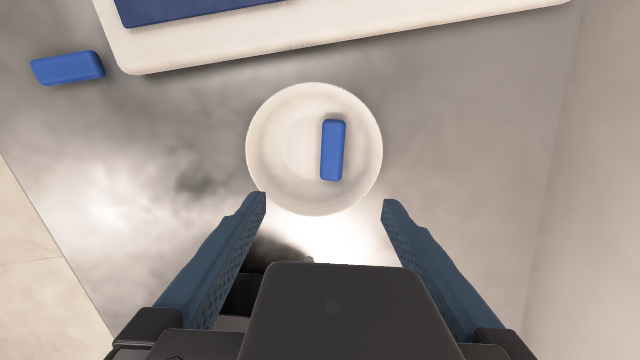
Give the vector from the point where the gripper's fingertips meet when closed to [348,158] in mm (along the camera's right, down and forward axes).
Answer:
(35, -47, 150)

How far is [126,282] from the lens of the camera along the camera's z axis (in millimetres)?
398

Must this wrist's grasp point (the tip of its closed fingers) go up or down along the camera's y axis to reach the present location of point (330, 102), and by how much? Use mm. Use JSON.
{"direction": "up", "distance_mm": 111}

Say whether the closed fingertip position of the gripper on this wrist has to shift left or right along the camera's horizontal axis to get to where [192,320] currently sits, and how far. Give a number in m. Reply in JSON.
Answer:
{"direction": "left", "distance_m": 0.041}

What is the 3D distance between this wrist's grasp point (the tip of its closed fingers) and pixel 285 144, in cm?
16.6

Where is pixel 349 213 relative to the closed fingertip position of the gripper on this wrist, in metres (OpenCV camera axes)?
(0.041, 0.032, 0.187)

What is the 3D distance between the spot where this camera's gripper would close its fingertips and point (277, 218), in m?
0.20

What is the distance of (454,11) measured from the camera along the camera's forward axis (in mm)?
244

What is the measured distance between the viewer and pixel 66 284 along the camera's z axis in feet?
5.16

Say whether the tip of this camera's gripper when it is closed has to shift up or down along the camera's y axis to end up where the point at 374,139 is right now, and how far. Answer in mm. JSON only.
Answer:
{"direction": "up", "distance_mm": 66}

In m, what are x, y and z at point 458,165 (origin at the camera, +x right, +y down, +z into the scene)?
(0.191, -0.020, 0.329)

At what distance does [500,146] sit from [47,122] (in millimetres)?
597

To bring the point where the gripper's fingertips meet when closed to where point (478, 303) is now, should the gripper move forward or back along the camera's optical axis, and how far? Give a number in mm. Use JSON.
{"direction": "back", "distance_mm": 86}

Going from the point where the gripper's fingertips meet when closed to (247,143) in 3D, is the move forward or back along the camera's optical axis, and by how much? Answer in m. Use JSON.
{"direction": "forward", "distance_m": 0.106}

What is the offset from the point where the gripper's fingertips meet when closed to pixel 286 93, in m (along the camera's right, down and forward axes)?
(-0.040, -0.113, 0.093)

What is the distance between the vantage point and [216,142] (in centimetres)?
31.9

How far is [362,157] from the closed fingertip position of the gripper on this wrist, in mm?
158

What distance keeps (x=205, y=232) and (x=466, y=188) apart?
15.40 inches

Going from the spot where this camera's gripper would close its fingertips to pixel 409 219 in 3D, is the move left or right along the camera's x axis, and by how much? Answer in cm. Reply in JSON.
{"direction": "right", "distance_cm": 4.9}

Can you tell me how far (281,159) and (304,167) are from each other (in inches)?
1.28
